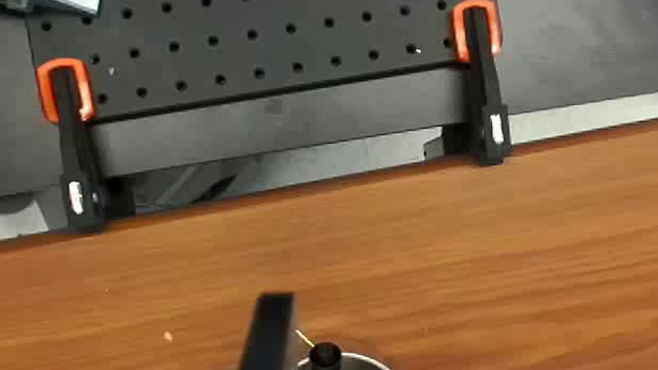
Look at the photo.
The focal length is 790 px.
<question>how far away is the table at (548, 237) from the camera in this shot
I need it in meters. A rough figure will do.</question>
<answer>0.53 m</answer>
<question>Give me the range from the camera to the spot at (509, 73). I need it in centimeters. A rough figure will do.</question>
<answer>55 cm</answer>
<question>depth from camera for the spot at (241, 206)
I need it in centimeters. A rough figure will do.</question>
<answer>52 cm</answer>
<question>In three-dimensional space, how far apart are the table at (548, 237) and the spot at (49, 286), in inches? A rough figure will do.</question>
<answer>13 in</answer>
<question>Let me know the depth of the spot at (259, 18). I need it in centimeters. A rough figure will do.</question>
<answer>53 cm</answer>
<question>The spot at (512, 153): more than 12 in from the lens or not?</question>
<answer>Yes</answer>
